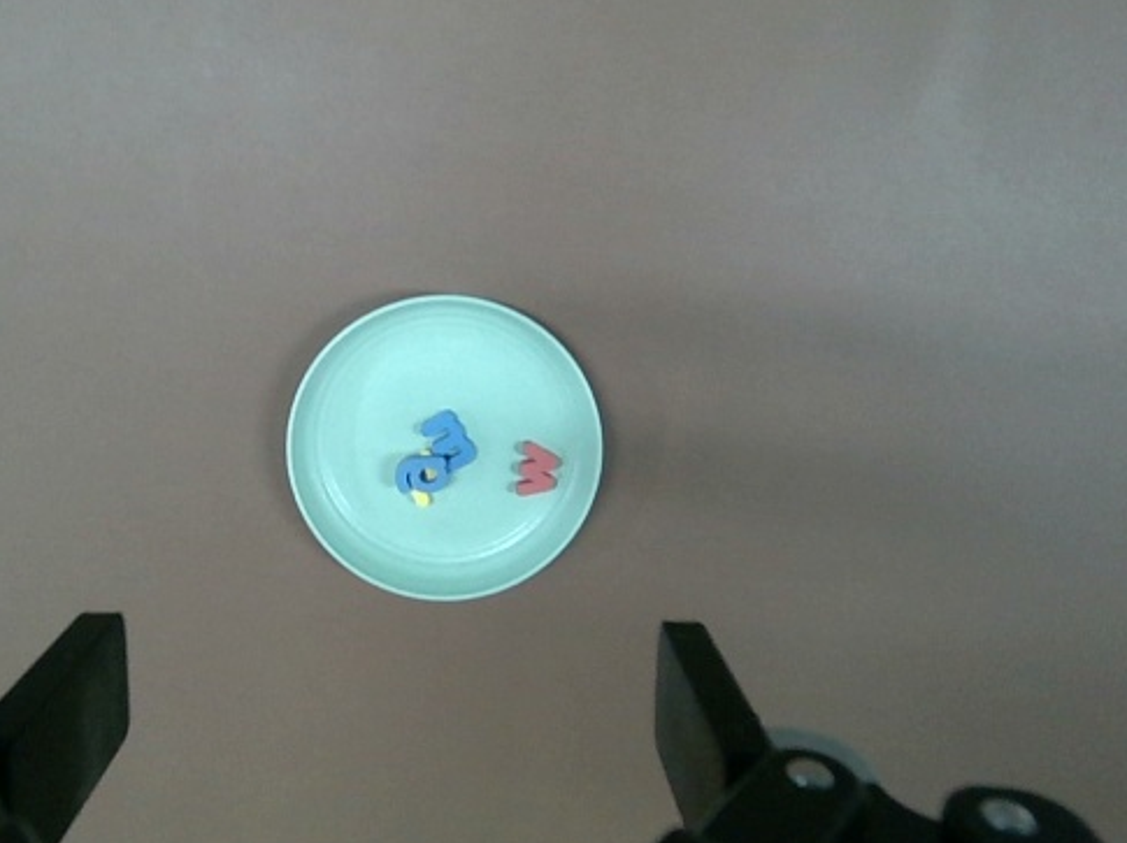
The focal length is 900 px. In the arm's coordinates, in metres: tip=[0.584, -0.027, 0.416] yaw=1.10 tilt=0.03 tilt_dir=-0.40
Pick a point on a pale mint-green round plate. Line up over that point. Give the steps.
Pale mint-green round plate: at (431, 356)
Where the gripper would land: (434, 344)
Error right in the image: about -0.003 m
Error up in the image: about -0.008 m
Image right, in the arm's axes = (cos(yaw), sin(yaw)) = (cos(1.10), sin(1.10)) = (0.454, 0.891)
Image up, in the arm's axes = (-sin(yaw), cos(yaw)) = (-0.891, 0.454)
Move = error right * image right + error up * image up = -0.003 * (0.454, 0.891) + (-0.008) * (-0.891, 0.454) = (0.006, -0.006) m
Target = tip + move = (0.584, -0.027) + (0.006, -0.006) = (0.590, -0.033) m
Length of the move = sqrt(0.006^2 + (-0.006)^2) = 0.008 m
Lined up before moving (within 0.02 m)? 0.008 < 0.02, so yes
